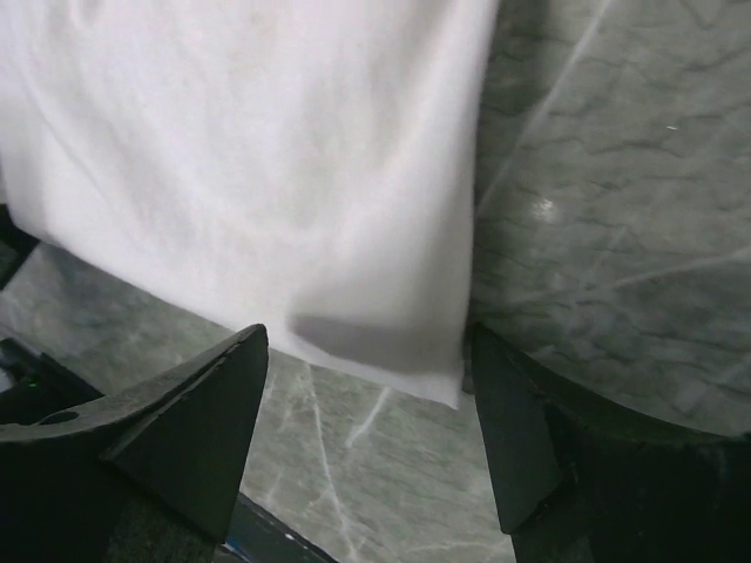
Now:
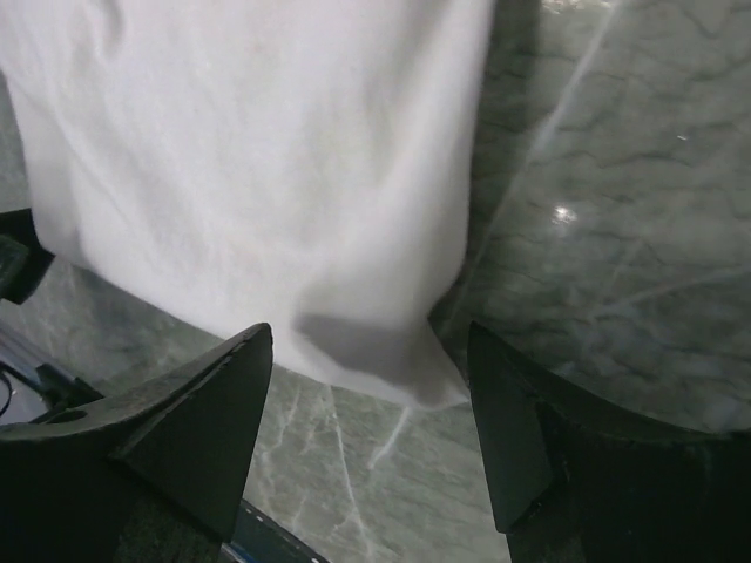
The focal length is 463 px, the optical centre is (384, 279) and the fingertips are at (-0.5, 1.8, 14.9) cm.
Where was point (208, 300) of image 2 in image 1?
[195, 280]
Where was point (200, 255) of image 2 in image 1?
[186, 233]
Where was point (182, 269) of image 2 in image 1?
[166, 247]
